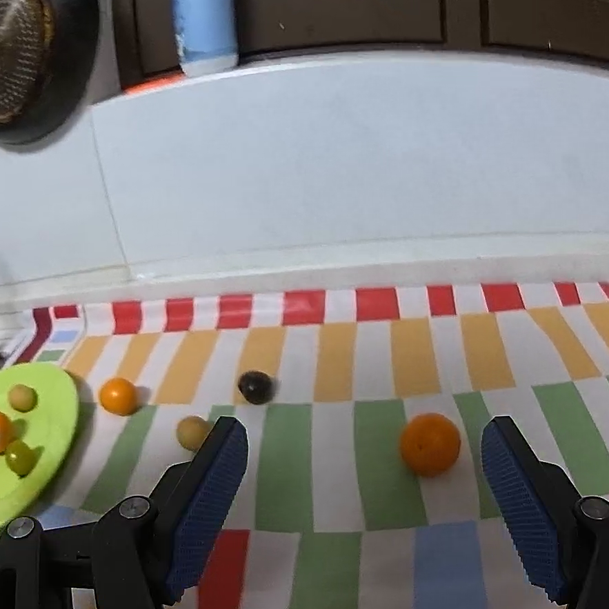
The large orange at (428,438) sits 10.1in from the camera.
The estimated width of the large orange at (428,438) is 1.6in.
